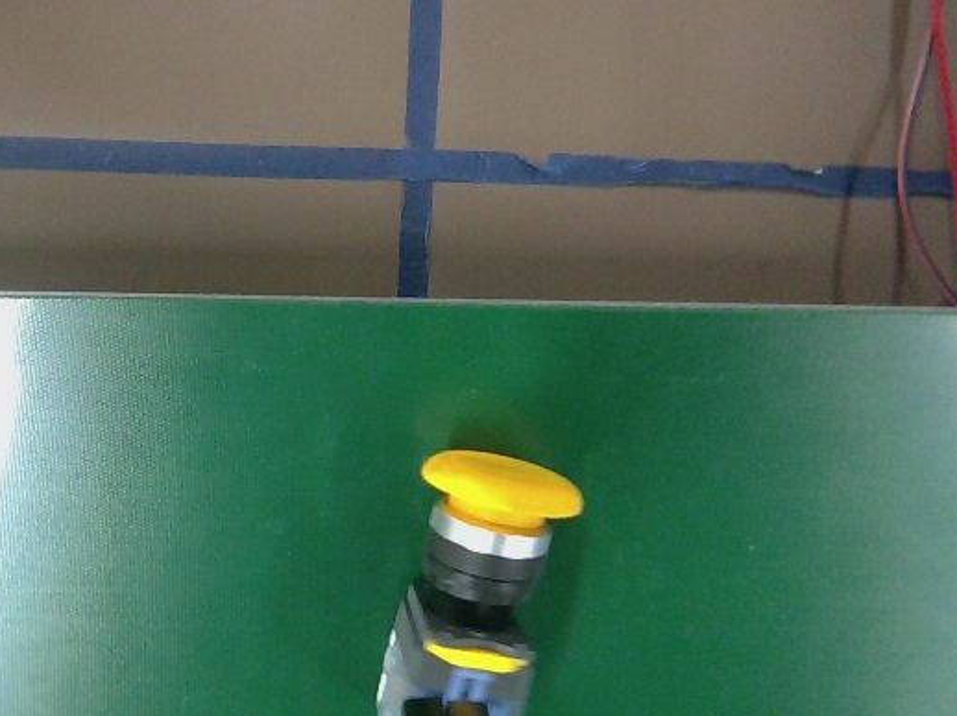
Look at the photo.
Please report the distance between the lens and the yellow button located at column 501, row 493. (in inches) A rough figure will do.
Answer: Approximately 8 in.
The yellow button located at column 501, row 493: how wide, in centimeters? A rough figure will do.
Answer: It's about 2 cm across.
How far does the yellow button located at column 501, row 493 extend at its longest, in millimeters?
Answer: Roughly 41 mm at its longest.
